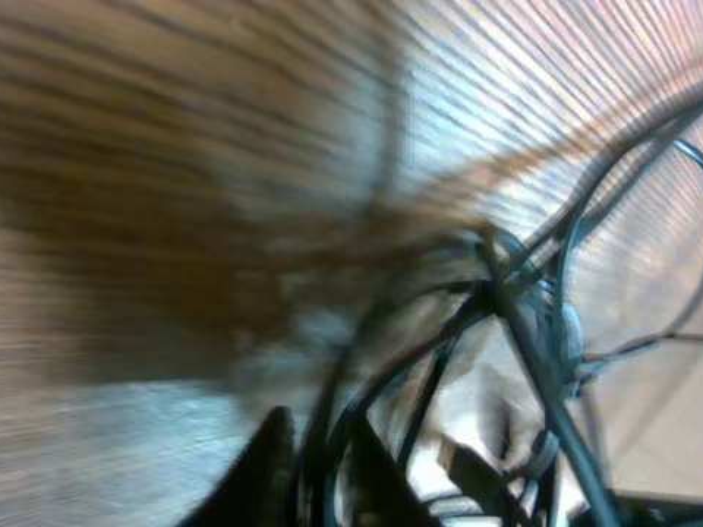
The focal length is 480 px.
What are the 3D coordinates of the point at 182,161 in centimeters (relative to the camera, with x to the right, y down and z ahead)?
(-2.4, -1.5, 6.7)

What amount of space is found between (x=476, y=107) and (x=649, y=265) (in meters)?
0.213

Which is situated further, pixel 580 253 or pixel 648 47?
pixel 580 253

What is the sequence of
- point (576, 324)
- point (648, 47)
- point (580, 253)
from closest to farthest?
point (648, 47) < point (580, 253) < point (576, 324)

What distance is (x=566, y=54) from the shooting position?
0.114m

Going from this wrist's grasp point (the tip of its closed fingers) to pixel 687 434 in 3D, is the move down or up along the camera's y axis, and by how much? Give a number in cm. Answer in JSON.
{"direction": "down", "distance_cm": 22.8}

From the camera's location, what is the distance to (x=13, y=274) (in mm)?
60

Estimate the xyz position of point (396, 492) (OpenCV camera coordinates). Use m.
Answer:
(0.006, 0.030, 0.062)

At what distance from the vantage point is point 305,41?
0.070 metres

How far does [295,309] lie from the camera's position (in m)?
0.099

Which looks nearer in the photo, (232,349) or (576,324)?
(232,349)

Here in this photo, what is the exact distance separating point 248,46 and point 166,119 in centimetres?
1.5

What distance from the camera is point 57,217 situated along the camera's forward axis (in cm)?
6.0

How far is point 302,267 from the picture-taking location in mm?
94

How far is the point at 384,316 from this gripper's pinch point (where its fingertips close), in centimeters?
3.7

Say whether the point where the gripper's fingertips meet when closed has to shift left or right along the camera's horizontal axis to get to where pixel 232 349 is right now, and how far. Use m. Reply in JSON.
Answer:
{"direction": "left", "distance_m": 0.017}

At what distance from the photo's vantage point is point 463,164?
0.111m

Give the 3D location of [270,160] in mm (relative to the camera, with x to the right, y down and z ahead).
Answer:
(-13, -17, 77)

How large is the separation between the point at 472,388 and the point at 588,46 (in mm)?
126

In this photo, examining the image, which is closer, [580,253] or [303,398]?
[303,398]

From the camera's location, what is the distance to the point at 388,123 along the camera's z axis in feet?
0.294

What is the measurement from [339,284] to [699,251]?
1.058ft

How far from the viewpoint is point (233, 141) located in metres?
0.071

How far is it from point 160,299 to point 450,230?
0.240ft

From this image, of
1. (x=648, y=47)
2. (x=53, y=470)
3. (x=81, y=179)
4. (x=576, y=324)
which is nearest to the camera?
(x=81, y=179)

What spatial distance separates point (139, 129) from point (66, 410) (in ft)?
0.160

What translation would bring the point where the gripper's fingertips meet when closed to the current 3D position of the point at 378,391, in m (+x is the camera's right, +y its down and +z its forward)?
(0.015, 0.004, 0.046)
